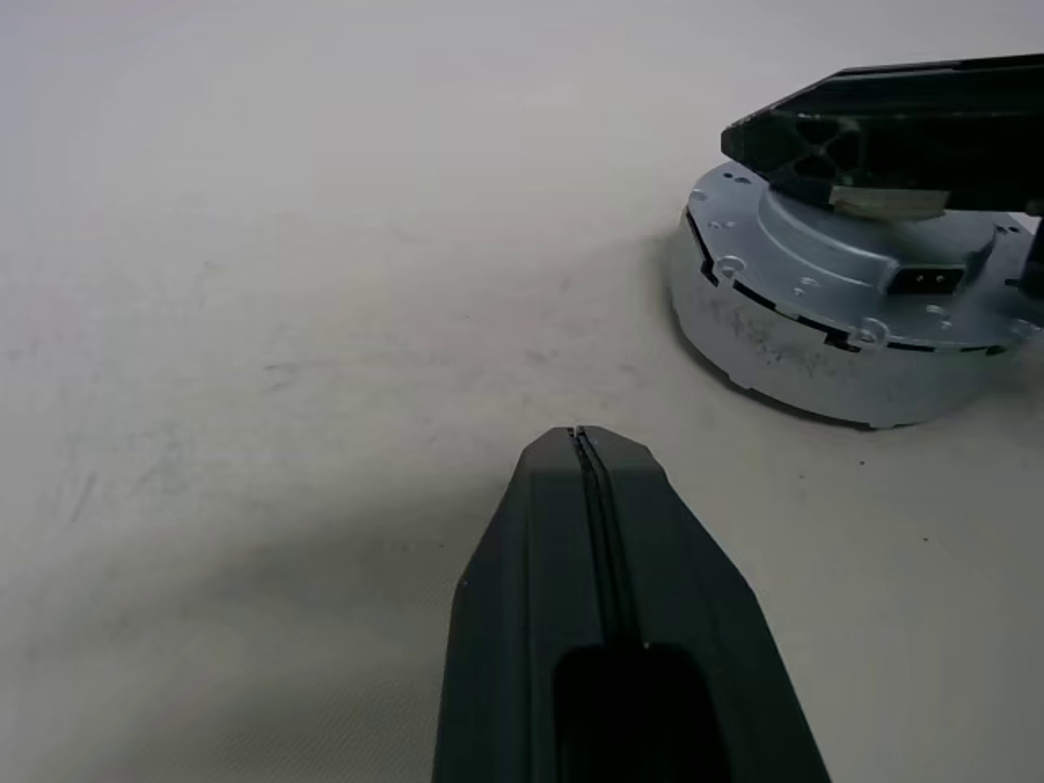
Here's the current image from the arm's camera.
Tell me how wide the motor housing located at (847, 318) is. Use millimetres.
49 mm
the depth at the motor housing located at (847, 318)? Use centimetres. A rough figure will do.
It's 14 cm away.
